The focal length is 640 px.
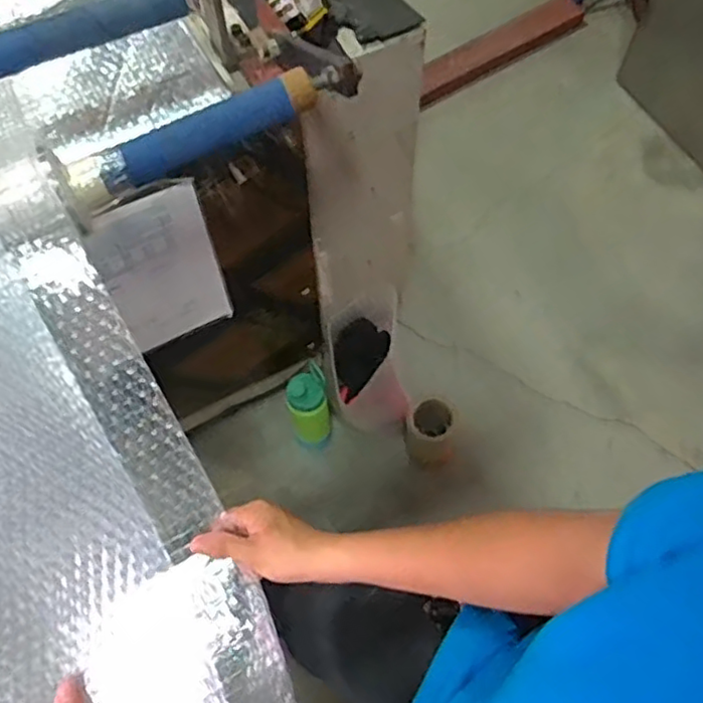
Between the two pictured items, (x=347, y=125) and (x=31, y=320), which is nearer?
(x=31, y=320)

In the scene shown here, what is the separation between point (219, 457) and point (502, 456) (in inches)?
21.40

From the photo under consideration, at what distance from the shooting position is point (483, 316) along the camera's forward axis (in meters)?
1.366

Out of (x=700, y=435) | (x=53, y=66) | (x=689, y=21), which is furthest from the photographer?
(x=689, y=21)

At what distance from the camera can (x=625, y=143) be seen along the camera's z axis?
1616 mm

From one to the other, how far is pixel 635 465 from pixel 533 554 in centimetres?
94.0

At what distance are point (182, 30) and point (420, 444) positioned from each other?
2.584 feet

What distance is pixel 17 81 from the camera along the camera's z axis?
677 mm

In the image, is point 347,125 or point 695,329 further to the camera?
point 695,329

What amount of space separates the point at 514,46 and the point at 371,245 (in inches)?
42.66

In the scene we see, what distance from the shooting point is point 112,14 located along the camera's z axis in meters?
0.614

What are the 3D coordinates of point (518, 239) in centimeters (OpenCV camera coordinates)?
(36.1, -24.1, 139.3)

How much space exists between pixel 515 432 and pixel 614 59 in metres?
1.193

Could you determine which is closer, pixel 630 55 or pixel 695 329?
pixel 695 329

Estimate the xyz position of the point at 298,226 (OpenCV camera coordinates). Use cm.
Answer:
(-7.3, -17.1, 88.6)

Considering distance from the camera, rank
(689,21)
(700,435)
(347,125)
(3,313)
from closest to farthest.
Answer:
(3,313)
(347,125)
(700,435)
(689,21)

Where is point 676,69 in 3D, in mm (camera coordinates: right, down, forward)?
(847, -735, 1678)

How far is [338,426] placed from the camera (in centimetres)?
125.2

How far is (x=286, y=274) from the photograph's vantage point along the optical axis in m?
0.975

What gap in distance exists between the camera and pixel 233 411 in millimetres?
1249

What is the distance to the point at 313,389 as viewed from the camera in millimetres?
1158

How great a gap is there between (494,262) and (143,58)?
861 millimetres

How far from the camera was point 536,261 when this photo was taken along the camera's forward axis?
1.391 m
